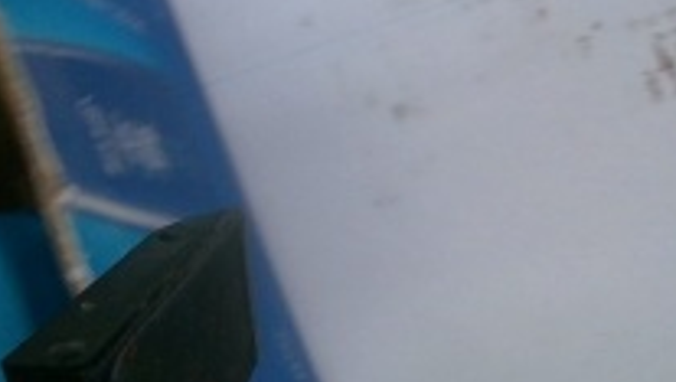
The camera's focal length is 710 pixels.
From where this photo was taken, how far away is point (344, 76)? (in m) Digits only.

0.327

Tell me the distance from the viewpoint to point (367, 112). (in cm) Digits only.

32.5

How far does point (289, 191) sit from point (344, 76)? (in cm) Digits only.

5.8

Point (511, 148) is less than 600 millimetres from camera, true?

Yes

